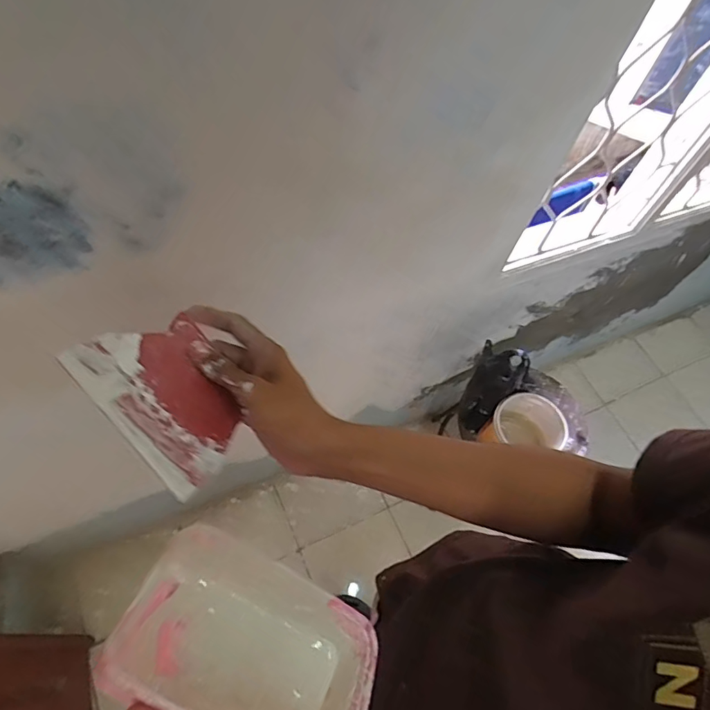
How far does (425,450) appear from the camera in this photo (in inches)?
15.34

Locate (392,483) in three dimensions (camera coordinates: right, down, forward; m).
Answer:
(0.029, 0.102, 0.387)

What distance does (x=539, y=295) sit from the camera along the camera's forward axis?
125.8cm

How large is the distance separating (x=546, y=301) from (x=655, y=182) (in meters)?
0.36

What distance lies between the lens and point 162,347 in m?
0.37

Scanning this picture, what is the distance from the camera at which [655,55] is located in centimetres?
116.7

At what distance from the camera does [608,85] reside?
2.319 feet

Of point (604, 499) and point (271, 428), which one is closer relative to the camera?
point (271, 428)

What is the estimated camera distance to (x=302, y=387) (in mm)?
380

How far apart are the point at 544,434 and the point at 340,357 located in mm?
517

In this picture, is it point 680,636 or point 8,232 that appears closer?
point 680,636

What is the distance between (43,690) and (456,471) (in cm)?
113.4

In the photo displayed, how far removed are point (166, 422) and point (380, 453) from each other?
159 millimetres

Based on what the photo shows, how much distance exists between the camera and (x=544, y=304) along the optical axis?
1.32 m

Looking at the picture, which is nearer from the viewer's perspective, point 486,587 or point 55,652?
point 486,587

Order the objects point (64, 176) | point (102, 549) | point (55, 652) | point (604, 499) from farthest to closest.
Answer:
point (102, 549)
point (55, 652)
point (64, 176)
point (604, 499)

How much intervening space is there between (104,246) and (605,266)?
1191 mm

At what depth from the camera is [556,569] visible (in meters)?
0.40

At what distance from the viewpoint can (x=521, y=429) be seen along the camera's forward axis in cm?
121.8

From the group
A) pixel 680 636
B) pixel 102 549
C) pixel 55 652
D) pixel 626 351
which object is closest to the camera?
pixel 680 636

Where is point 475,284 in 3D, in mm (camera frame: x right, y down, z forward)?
(264, -156, 1077)

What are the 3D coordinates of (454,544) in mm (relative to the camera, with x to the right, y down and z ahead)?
(110, 211, 544)

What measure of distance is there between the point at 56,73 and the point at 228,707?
0.54 metres
